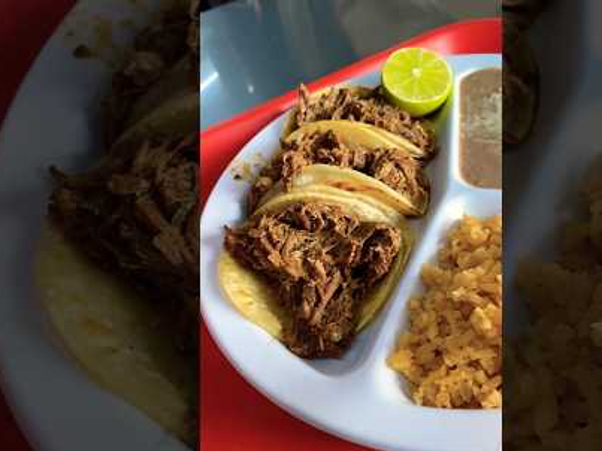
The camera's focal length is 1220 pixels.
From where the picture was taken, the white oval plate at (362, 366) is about 73.0 cm away.
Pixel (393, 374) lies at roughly 73.3 cm from the camera.
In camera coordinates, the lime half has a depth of 75.5 cm.
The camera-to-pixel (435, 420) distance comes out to 70.6 cm.
